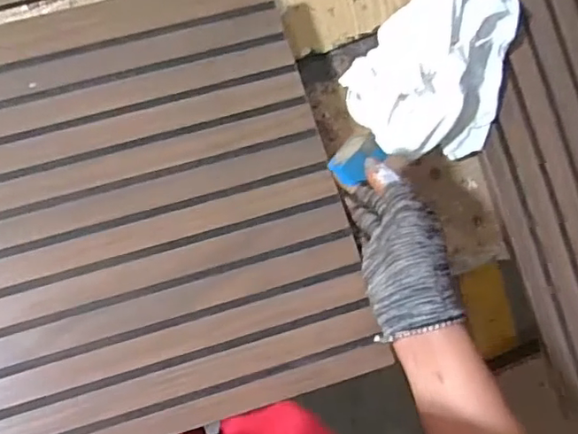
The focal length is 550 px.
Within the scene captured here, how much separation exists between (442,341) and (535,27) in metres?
0.41

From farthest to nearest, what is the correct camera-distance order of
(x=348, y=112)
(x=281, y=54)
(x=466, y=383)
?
(x=348, y=112)
(x=281, y=54)
(x=466, y=383)

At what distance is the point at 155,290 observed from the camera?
1.524ft

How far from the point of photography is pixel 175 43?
51.8 centimetres

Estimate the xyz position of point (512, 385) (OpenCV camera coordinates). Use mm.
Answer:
(756, 581, 1921)

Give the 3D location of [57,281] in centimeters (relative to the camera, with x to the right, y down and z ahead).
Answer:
(-19.7, 5.5, 45.1)

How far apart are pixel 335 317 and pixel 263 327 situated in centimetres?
6.3

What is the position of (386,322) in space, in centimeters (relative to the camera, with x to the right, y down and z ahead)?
(7.3, 8.2, 42.8)

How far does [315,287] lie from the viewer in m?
0.48

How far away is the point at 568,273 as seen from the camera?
607 millimetres

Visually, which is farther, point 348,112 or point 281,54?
point 348,112

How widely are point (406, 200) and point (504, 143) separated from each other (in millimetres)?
245

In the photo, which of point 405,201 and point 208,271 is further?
point 208,271

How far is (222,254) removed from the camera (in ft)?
1.58

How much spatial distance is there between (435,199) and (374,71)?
148 millimetres

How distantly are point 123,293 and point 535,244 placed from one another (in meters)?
0.42

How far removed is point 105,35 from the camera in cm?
50.7

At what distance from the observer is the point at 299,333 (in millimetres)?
469

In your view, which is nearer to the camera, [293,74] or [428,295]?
[428,295]

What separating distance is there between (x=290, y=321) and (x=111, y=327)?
0.505 feet

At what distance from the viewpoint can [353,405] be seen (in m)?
0.55

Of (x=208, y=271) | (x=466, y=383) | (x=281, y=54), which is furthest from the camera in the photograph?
(x=281, y=54)

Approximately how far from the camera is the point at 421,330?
40.4cm
